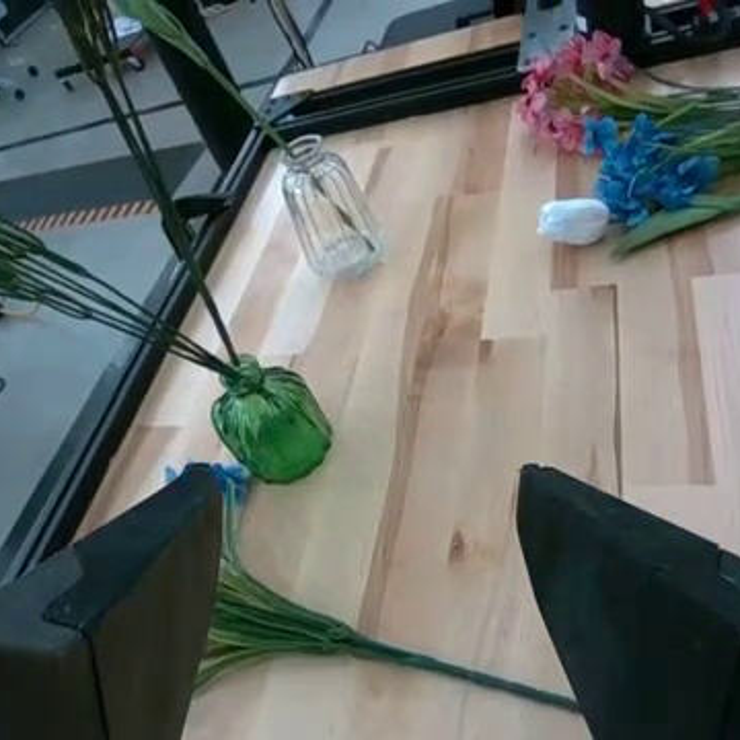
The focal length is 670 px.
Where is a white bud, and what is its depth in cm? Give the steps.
Position in the image: (574, 218)
Opposite edges: (539, 220), (607, 220)
Size in the image = 607 - 539 = 68 px
True size ≈ 4.5 cm
Distance = focal length * true size / size in the image = 670 * 4.5 / 68 = 44.3 cm
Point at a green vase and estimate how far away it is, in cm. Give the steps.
Position in the image: (268, 418)
Opposite edges: (226, 377), (315, 465)
Size in the image = sqrt((315 - 226)^2 + (465 - 377)^2) = 125 px
True size ≈ 8.3 cm
Distance = focal length * true size / size in the image = 670 * 8.3 / 125 = 44.5 cm
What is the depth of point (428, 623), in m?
0.346
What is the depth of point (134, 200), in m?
2.866
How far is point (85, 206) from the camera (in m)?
3.017
